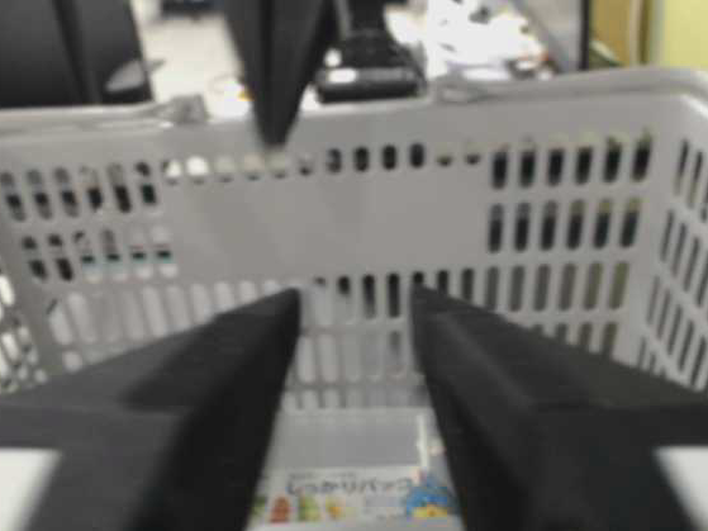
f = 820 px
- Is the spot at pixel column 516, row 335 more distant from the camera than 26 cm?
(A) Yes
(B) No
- (B) No
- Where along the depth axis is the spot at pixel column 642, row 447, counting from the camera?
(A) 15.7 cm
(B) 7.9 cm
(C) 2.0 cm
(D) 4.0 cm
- (B) 7.9 cm
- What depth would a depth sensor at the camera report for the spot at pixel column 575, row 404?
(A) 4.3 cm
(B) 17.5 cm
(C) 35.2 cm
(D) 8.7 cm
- (D) 8.7 cm
